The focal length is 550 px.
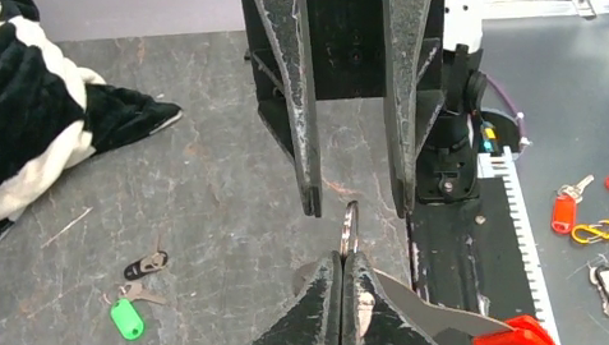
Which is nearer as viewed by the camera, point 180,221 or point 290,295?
point 290,295

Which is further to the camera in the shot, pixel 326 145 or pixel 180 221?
pixel 326 145

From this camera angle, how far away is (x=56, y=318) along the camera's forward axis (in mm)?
576

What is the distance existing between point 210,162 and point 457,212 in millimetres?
307

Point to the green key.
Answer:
(127, 320)

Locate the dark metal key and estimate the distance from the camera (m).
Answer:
(144, 265), 0.605 m

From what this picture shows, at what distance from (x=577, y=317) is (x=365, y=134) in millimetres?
326

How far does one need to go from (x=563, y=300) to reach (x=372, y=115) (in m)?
0.330

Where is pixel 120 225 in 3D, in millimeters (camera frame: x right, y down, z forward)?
(-209, 61, 649)

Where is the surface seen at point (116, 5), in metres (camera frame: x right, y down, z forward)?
(-0.295, -0.263, 0.908)

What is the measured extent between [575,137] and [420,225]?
0.235 metres

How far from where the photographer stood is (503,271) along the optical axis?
0.543m

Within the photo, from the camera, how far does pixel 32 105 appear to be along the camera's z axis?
0.631m

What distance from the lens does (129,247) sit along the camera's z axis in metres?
0.626

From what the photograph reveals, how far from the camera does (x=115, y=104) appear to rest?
2.429 ft

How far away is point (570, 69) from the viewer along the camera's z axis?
736 millimetres

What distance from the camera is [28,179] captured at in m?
0.636

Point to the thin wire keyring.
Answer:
(347, 230)

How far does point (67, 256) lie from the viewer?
0.628 m

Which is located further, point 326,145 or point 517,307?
point 326,145
